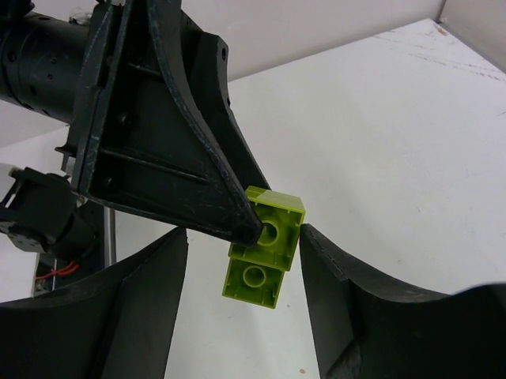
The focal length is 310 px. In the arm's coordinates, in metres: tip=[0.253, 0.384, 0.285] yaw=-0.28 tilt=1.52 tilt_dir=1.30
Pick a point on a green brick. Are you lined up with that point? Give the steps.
Green brick: pixel (251, 283)
Going straight down, the gripper lands at: (243, 232)
Error right in the picture: about -0.001 m
Error up in the picture: about -0.012 m
Picture right, in the arm's axes = (cos(yaw), sin(yaw)) = (cos(-0.28), sin(-0.28)) = (0.961, -0.276)
Picture up, in the arm's axes = (-sin(yaw), cos(yaw)) = (0.276, 0.961)
Move = error right * picture right + error up * picture up = -0.001 * (0.961, -0.276) + (-0.012) * (0.276, 0.961) = (-0.004, -0.011) m
Target = tip + move = (0.253, 0.384) + (-0.004, -0.011) = (0.249, 0.373) m
Length of the move = sqrt((-0.004)^2 + (-0.011)^2) = 0.012 m
Lined up (within 0.02 m)? 0.012 < 0.02, so yes
